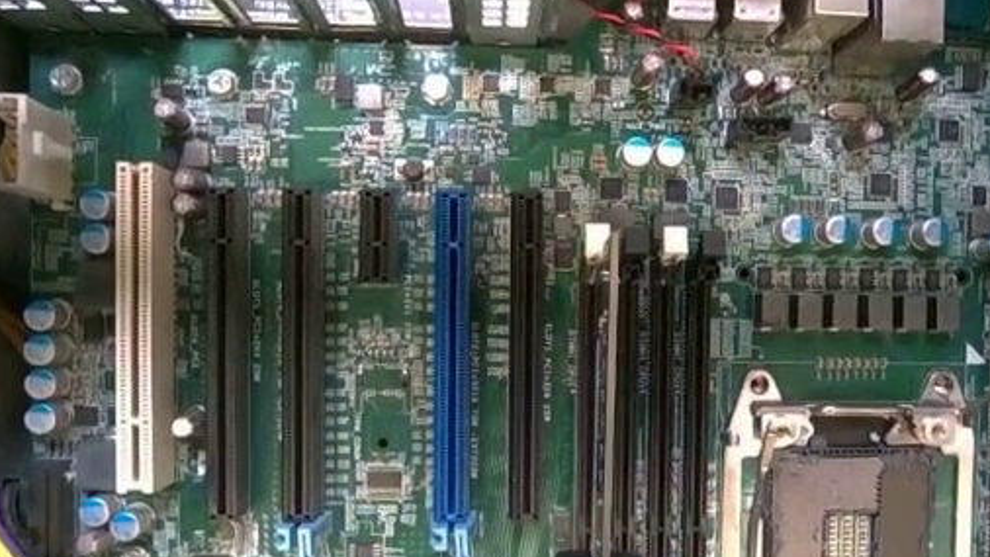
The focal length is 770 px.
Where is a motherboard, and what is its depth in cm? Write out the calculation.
Position in the image: (405, 323)
Edges: (33, 401), (988, 382)
Size in the image = sqrt((988 - 33)**2 + (401 - 382)**2) = 955 px
Actual size ~ 27.1 cm
Distance from the camera = focal length * actual size / size in the image = 770 * 27.1 / 955 = 21.9 cm
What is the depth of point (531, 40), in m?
0.212
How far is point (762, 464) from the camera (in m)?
0.221
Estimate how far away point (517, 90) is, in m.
0.217
